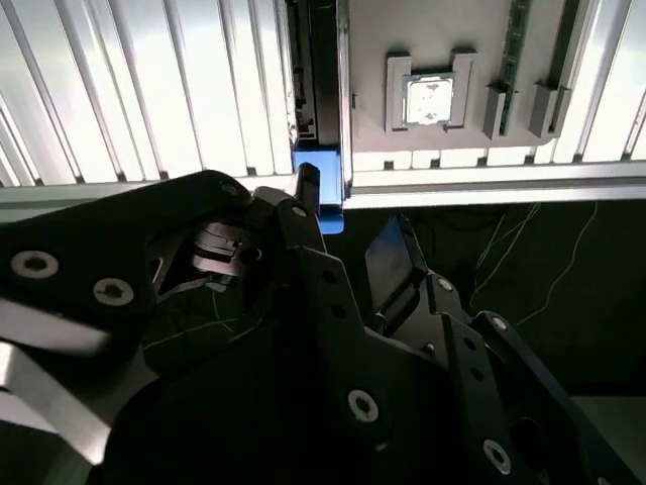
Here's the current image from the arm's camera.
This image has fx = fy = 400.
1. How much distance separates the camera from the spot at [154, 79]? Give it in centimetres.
Somewhere near 31.4 cm.
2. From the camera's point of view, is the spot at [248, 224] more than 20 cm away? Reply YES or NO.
NO
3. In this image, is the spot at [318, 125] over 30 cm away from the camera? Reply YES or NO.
NO
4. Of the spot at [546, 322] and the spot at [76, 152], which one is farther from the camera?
The spot at [546, 322] is farther.
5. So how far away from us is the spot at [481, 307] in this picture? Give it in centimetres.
Estimated at 153.5 cm.
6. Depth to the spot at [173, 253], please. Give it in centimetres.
The spot at [173, 253] sits about 9.0 cm away.
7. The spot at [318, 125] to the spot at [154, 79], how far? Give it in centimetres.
Roughly 20.7 cm.
